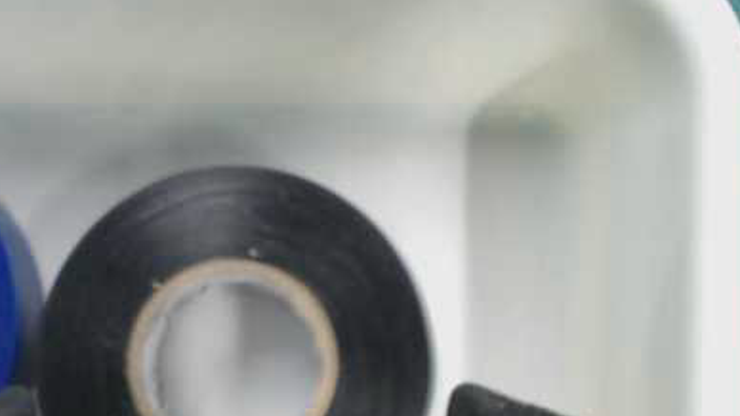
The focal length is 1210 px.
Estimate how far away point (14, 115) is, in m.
0.236
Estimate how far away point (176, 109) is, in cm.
23.1
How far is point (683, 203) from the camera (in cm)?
18.5
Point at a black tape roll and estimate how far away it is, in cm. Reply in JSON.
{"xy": [245, 220], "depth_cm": 20.9}
